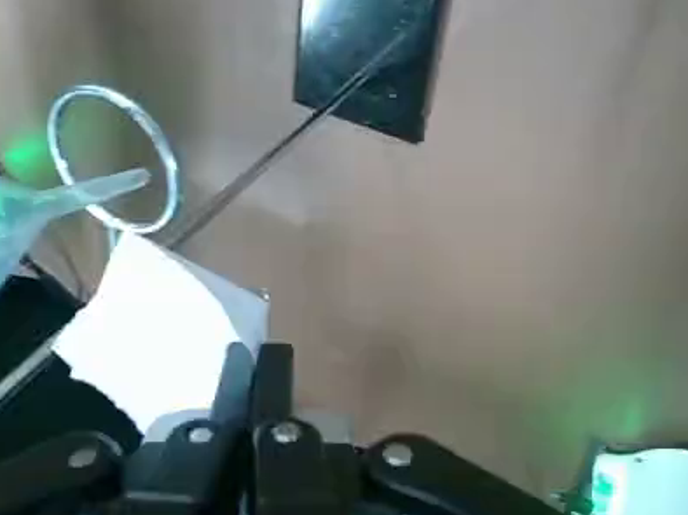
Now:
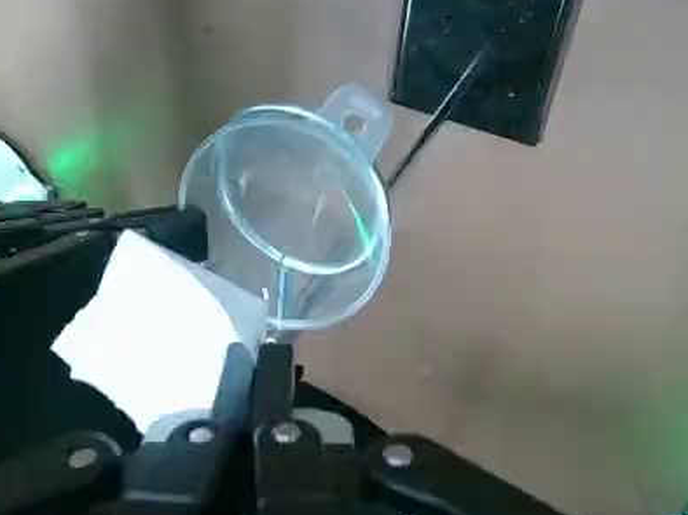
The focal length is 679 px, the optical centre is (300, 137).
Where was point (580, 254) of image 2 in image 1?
[465, 246]
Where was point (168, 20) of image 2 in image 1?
[102, 22]
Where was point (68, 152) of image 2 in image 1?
[21, 148]
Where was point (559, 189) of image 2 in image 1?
[443, 185]
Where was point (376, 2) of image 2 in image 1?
[278, 9]
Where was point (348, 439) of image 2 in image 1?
on the gripper
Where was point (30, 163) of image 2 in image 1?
out of view
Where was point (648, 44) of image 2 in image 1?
[507, 51]
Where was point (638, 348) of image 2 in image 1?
[521, 336]
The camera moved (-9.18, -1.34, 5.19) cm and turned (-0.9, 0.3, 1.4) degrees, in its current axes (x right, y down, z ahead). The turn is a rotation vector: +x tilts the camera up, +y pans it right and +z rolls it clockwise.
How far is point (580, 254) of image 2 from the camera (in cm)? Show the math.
Match in image 1: (465, 246)
Lens distortion: small
With the camera's turn undone = (465, 246) rotated by (0.9, -0.3, -1.4) degrees = (463, 231)
Shift in x = 463 - 580 = -117 px
Pixels from centre = 463 - 300 = 163 px
Depth = (focal length × move right - pixels from centre × move ahead) / shift = (679 × (-9.18) - 163 × 5.19) / (-117) = (-6233.22 - 845.97) / (-117) = -7079.19 / (-117) = 60.5 cm
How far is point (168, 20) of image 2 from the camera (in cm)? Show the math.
Match in image 1: (102, 22)
Lens distortion: small
With the camera's turn undone = (102, 22) rotated by (0.9, -0.3, -1.4) degrees = (95, 16)
Shift in x = 95 - 168 = -73 px
Pixels from centre = 95 - 300 = -205 px
Depth = (focal length × move right - pixels from centre × move ahead) / shift = (679 × (-9.18) - (-205) × 5.19) / (-73) = (-6233.22 - (-1063.95)) / (-73) = -5169.27 / (-73) = 70.8 cm
